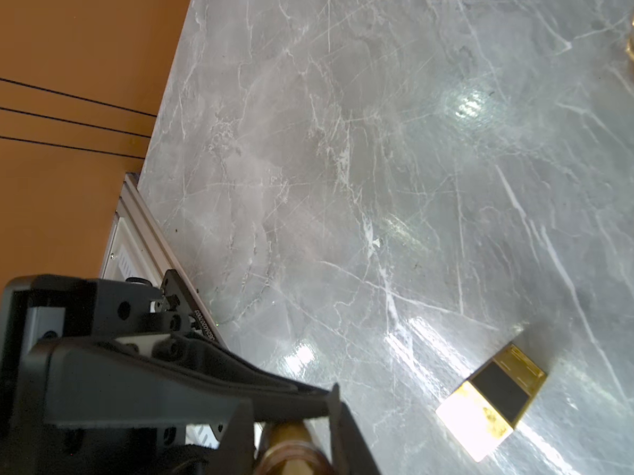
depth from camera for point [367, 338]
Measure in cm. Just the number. 27.8
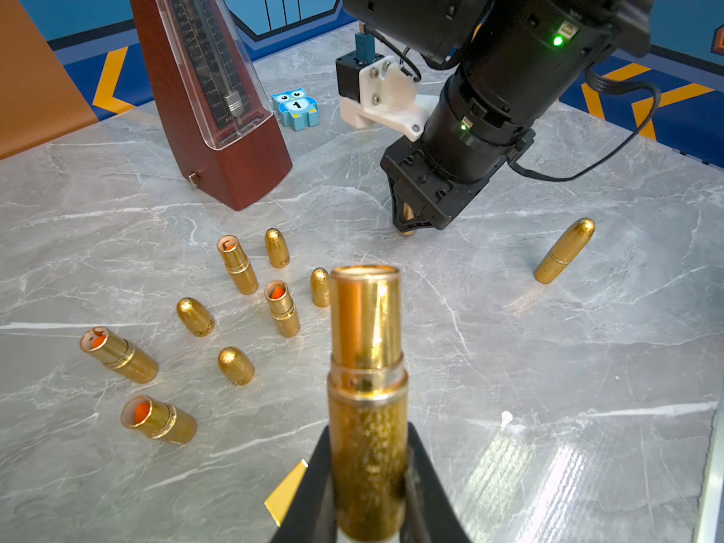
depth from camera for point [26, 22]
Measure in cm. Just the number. 35.8
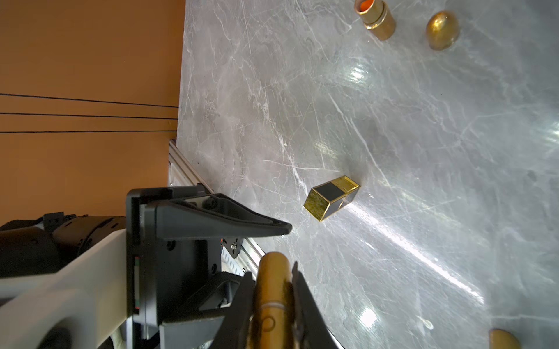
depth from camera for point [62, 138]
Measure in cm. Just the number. 45.0
